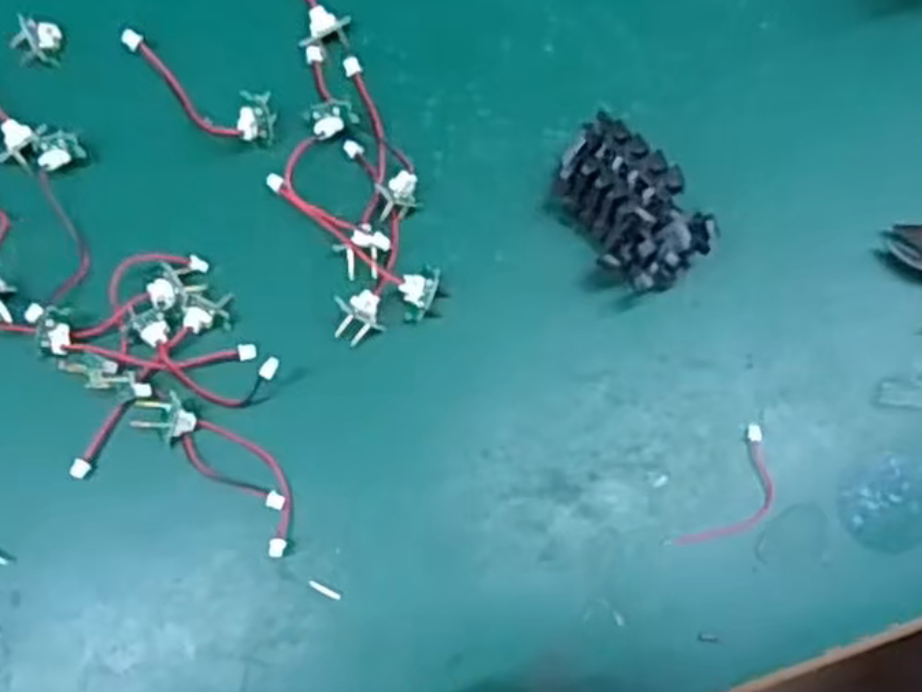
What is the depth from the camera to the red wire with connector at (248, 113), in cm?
28.9
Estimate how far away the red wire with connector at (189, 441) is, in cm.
27.8
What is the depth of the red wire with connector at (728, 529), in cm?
28.4
